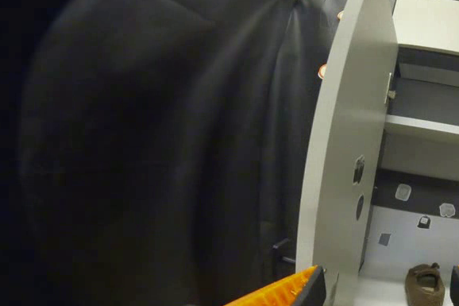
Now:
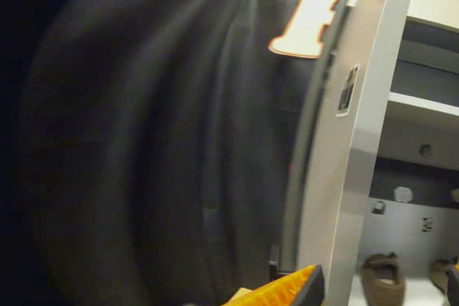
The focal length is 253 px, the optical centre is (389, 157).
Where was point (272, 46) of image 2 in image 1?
[320, 72]
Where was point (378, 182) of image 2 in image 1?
[421, 198]
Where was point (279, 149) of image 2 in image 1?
hidden
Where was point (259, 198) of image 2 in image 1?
hidden
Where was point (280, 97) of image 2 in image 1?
hidden
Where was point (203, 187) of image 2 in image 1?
[262, 202]
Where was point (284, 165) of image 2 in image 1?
hidden
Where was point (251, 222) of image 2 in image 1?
hidden
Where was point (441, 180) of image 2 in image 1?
out of view
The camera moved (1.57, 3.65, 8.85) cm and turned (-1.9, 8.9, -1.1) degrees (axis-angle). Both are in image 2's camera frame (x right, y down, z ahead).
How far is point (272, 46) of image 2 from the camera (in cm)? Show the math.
In image 1: (320, 72)
Lens distortion: too large to triangulate
Depth ≈ 63.7 cm
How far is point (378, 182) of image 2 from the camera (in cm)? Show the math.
In image 1: (421, 198)
Lens distortion: too large to triangulate
Depth ≈ 60.6 cm
